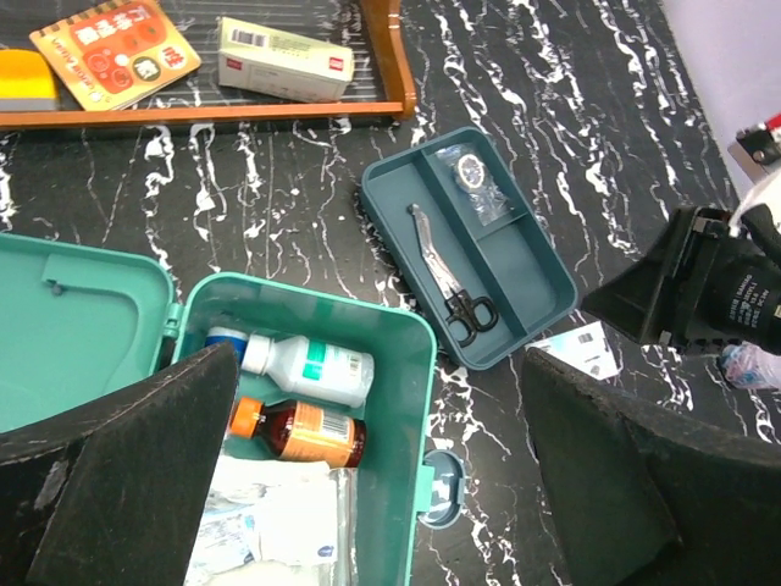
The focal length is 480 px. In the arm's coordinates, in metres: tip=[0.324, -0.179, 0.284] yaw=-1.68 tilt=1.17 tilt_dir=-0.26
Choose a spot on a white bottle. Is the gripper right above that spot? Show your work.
White bottle: at (315, 369)
Spot straight below the gripper: (271, 400)
Error right in the picture ≈ 0.028 m
Error up in the picture ≈ 0.022 m
Picture right, in the arm's axes = (cos(yaw), sin(yaw)) = (cos(-1.68), sin(-1.68)) = (-0.109, -0.994)
Picture up, in the arm's axes = (-sin(yaw), cos(yaw)) = (0.994, -0.109)
Move = error right × picture right + error up × picture up = 0.028 × (-0.109, -0.994) + 0.022 × (0.994, -0.109) = (0.019, -0.030) m
New position = tip + move = (0.324, -0.179) + (0.019, -0.030) = (0.343, -0.209) m
Length of the move = √(0.019² + (-0.030)²) = 0.036 m
Lined up (within 0.02 m)? 0.036 ≥ 0.02, so no
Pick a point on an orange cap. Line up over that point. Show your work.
Orange cap: at (245, 418)
Spot straight below the gripper: (271, 400)
Error right in the picture ≈ -0.020 m
Error up in the picture ≈ -0.015 m
Picture right, in the arm's axes = (cos(yaw), sin(yaw)) = (cos(-1.68), sin(-1.68)) = (-0.109, -0.994)
Picture up, in the arm's axes = (-sin(yaw), cos(yaw)) = (0.994, -0.109)
Move = error right × picture right + error up × picture up = -0.020 × (-0.109, -0.994) + (-0.015) × (0.994, -0.109) = (-0.013, 0.022) m
New position = tip + move = (0.324, -0.179) + (-0.013, 0.022) = (0.311, -0.157) m
Length of the move = √((-0.013)² + 0.022²) = 0.026 m
Lined up before the move (within 0.02 m)? 0.026 ≥ 0.02, so no
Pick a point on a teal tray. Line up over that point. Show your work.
Teal tray: at (505, 259)
Spot straight below the gripper: (271, 400)
Error right in the picture ≈ 0.229 m
Error up in the picture ≈ 0.149 m
Picture right, in the arm's axes = (cos(yaw), sin(yaw)) = (cos(-1.68), sin(-1.68)) = (-0.109, -0.994)
Picture up, in the arm's axes = (-sin(yaw), cos(yaw)) = (0.994, -0.109)
Move = error right × picture right + error up × picture up = 0.229 × (-0.109, -0.994) + 0.149 × (0.994, -0.109) = (0.123, -0.244) m
New position = tip + move = (0.324, -0.179) + (0.123, -0.244) = (0.447, -0.423) m
Length of the move = √(0.123² + (-0.244)²) = 0.273 m
Lined up before the move (within 0.02 m)? 0.273 ≥ 0.02, so no
